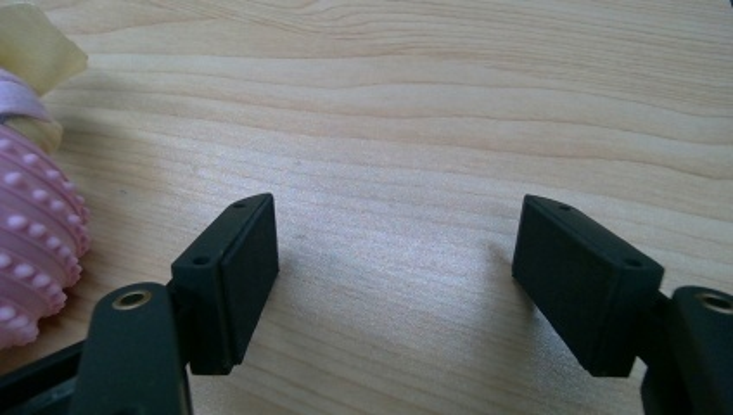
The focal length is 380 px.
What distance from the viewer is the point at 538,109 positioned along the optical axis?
5.18 inches

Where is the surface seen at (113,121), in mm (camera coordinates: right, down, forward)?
(-87, -29, 129)

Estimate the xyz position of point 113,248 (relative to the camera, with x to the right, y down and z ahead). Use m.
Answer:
(-0.072, 0.012, 0.106)

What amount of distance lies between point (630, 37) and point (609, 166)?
6.9cm

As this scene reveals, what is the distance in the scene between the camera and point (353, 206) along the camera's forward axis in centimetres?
11.3

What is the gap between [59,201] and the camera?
8.2 centimetres

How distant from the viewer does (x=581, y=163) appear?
12.1 cm

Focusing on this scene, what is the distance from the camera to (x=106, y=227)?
10.9 cm

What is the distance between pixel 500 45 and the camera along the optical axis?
147mm

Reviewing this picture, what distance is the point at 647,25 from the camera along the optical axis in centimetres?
15.3

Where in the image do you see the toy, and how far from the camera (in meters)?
[33,225], 0.077 meters

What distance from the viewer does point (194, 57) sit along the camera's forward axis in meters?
0.144

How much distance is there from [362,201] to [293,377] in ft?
0.169

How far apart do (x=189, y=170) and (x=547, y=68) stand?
0.437 feet

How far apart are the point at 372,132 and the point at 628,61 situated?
0.343ft

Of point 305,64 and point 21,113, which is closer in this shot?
point 21,113

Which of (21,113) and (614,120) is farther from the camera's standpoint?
(614,120)
